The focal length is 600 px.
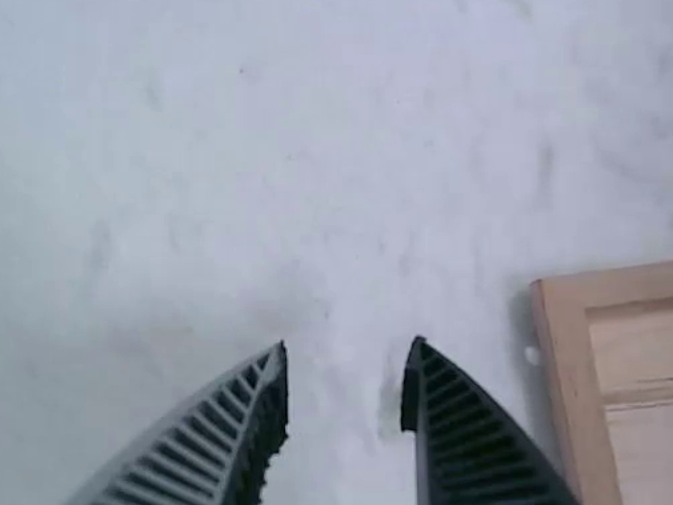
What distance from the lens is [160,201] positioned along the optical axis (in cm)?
16.4

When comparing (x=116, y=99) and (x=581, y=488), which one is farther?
(x=116, y=99)

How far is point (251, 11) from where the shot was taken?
0.18 m

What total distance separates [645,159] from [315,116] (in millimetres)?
90

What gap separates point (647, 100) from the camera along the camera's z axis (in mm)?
170

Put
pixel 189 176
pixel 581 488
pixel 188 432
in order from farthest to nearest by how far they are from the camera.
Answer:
pixel 189 176 > pixel 581 488 > pixel 188 432

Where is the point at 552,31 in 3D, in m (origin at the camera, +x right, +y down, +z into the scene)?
(0.061, -0.063, 0.174)

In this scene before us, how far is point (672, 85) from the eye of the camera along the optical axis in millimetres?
171

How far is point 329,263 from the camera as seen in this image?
16.0cm

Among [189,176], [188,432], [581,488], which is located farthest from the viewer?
[189,176]

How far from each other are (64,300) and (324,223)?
0.07 metres

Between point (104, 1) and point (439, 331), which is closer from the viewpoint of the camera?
point (439, 331)

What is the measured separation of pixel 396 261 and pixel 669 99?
0.291 ft

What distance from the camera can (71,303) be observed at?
15.8cm

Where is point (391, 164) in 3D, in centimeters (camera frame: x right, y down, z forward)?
(1.5, -2.4, 16.6)

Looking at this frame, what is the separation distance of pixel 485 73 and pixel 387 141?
3.4 cm

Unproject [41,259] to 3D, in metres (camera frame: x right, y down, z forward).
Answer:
(-0.079, 0.002, 0.161)

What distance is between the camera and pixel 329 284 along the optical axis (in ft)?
0.52

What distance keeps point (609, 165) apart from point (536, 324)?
4.9cm

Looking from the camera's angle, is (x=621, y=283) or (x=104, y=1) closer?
(x=621, y=283)

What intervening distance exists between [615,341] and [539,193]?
42mm

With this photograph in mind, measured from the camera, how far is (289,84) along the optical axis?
0.17m

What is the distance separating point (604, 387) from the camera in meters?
0.15
